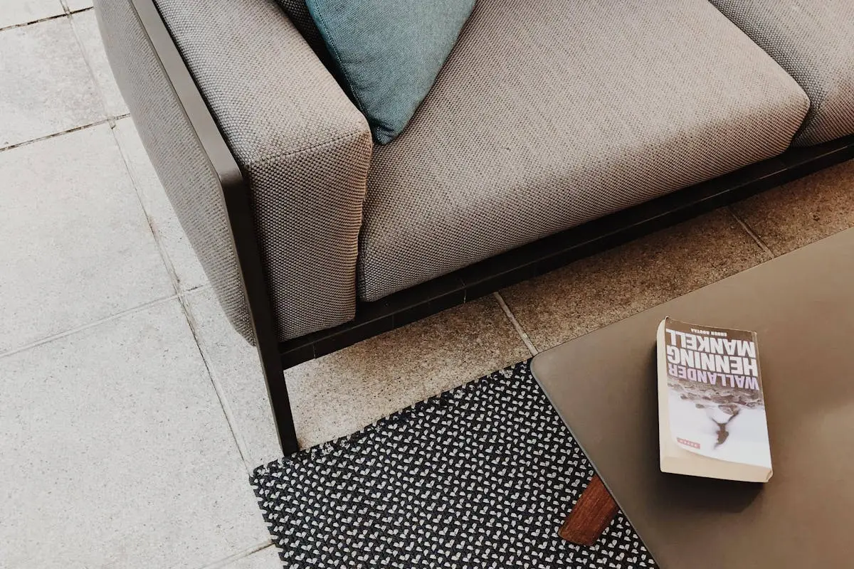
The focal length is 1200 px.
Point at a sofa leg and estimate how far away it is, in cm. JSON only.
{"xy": [279, 400], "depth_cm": 160.4}
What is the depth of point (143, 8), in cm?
147.3
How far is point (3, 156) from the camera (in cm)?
200.6
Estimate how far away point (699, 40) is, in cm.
173.9
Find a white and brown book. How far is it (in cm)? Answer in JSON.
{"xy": [710, 402], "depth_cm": 137.0}
